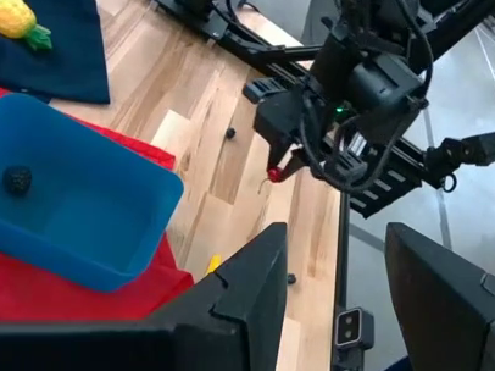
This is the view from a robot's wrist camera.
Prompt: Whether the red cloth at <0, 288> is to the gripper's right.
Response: no

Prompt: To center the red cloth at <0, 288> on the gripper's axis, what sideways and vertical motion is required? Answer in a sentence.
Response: In the gripper's own frame, pointing the fingers straight at the red cloth at <0, 288> calls for a shift of 275 mm to the left and 152 mm down.

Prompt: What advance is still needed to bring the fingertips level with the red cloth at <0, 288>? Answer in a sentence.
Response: In the pointing direction, the distance still to close between the jaws and the red cloth at <0, 288> is 186 mm.

